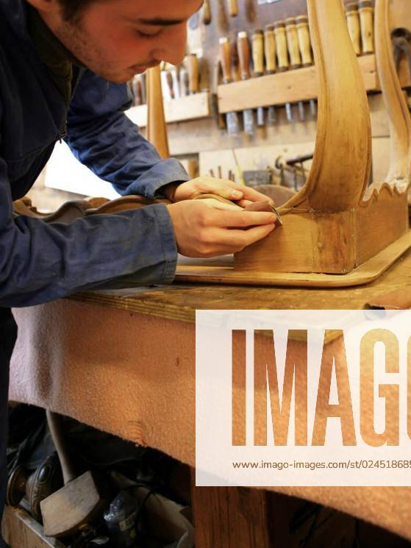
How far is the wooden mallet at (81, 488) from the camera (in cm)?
117.9
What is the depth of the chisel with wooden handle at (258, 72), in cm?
184.6
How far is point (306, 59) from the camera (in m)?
1.72
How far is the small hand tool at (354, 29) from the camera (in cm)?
159.8
